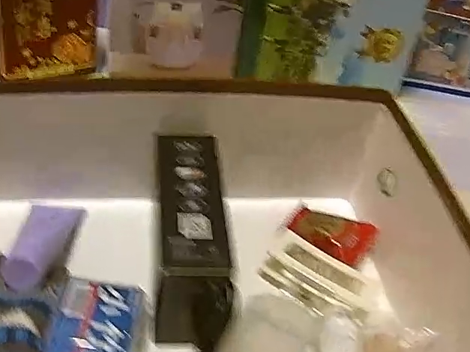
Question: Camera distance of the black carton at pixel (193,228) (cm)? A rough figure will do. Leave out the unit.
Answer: 33

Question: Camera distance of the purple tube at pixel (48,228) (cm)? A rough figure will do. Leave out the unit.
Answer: 39

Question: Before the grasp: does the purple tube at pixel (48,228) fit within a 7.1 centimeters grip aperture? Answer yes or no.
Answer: yes

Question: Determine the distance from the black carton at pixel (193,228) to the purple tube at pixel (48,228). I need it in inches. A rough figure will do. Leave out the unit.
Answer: 5

